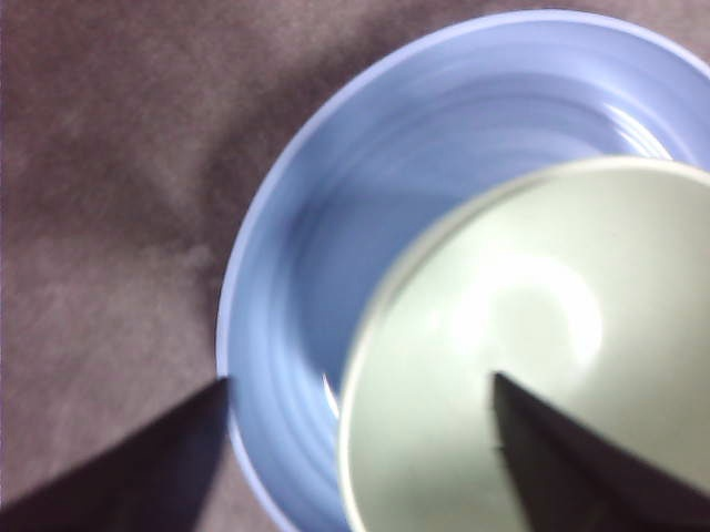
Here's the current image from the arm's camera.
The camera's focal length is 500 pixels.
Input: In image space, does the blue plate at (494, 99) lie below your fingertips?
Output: No.
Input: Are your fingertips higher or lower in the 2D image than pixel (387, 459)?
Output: Higher.
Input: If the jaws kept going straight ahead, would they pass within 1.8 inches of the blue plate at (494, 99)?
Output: No.
